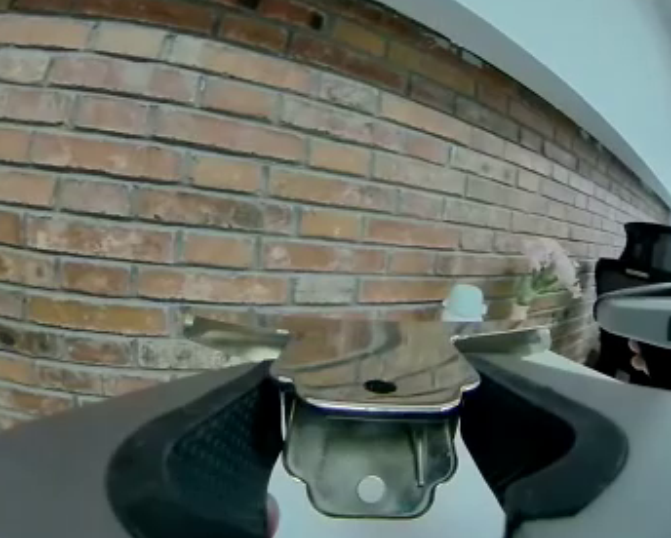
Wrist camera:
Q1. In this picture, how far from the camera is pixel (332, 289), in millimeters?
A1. 520mm.

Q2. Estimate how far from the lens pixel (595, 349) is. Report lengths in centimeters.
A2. 115cm.

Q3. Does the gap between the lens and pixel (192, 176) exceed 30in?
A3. No.

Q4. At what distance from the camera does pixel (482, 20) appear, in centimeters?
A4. 35cm.

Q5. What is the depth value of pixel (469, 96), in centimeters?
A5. 53cm.

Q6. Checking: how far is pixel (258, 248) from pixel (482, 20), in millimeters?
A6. 546mm.

